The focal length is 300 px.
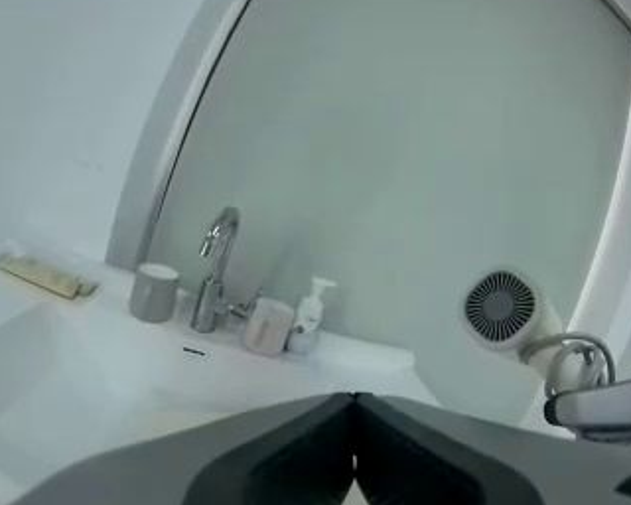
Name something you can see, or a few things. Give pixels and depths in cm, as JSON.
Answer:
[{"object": "dryer", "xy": [505, 306], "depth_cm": 20.9}, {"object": "cup", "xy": [154, 292], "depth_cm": 51.3}, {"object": "small bottle", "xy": [312, 314], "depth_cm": 60.5}]

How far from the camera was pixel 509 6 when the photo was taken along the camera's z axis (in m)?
0.745

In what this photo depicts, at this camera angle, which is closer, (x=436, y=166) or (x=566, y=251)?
(x=436, y=166)

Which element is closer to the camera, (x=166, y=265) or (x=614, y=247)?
(x=166, y=265)

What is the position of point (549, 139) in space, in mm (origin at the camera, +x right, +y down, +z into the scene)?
(823, -409, 832)

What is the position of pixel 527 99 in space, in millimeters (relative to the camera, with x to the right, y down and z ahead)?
(717, -532, 802)

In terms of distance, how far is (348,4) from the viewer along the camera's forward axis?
70.6 centimetres

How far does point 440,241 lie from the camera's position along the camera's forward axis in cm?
83.0

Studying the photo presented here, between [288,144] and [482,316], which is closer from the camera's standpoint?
[482,316]

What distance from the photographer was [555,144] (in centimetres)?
83.7

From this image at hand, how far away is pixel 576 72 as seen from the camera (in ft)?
2.650

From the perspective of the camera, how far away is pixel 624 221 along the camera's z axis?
0.853 meters

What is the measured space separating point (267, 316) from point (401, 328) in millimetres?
471

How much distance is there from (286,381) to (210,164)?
0.552 meters

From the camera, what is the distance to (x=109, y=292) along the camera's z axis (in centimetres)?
56.9

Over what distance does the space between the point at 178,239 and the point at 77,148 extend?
0.322 m

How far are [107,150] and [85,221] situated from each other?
16.1cm

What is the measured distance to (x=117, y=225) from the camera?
1.988 feet
